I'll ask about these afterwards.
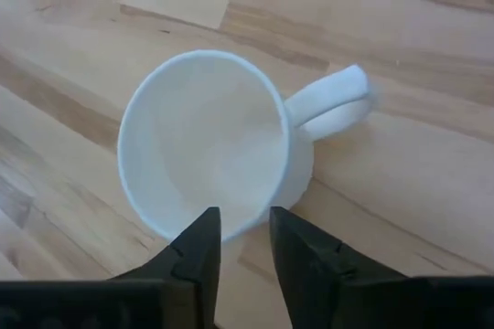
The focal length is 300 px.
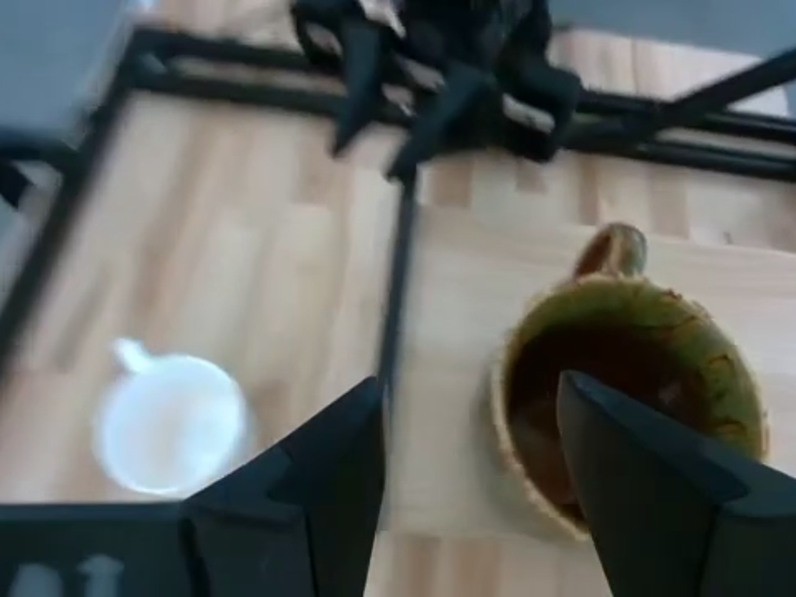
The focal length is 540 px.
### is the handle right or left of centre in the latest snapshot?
left

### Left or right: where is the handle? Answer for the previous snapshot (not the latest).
right

